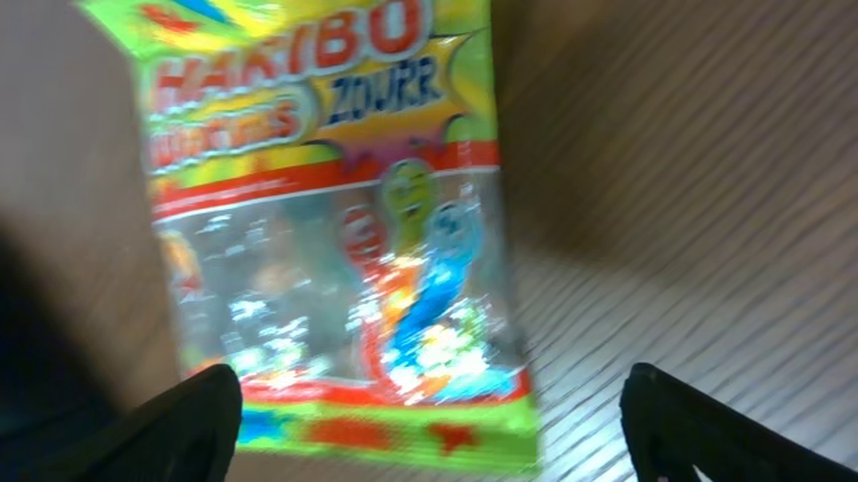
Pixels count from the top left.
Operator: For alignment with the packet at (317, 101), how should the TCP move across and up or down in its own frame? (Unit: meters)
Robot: It's 0.034m to the left and 0.054m up.
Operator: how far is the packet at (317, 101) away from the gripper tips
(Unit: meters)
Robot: It measures 0.095m.
